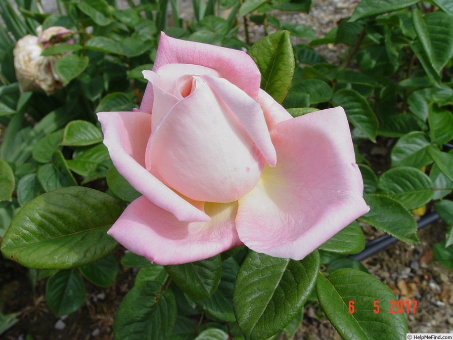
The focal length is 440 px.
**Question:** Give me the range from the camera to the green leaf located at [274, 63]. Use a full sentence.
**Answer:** The photo places the green leaf located at [274, 63] at a depth of 21.3cm.

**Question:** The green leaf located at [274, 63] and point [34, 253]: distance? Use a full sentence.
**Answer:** Between the green leaf located at [274, 63] and point [34, 253], the distance is 13.9cm.

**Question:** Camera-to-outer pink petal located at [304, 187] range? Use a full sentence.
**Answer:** The range from the camera to the outer pink petal located at [304, 187] is 18.4cm.

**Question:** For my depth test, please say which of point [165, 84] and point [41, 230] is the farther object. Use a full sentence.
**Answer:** Comparing point [41, 230] and point [165, 84], the more distant object is point [41, 230].

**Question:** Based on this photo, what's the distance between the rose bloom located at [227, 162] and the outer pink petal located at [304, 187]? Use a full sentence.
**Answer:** The rose bloom located at [227, 162] and the outer pink petal located at [304, 187] sit about 3.6cm from each other.

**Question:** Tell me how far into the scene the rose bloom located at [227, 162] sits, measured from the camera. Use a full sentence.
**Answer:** From where the picture was taken, the rose bloom located at [227, 162] is about 17.3cm away.

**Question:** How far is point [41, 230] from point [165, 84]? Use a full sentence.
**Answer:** The segment joining point [41, 230] and point [165, 84] has a length of 8.9cm.

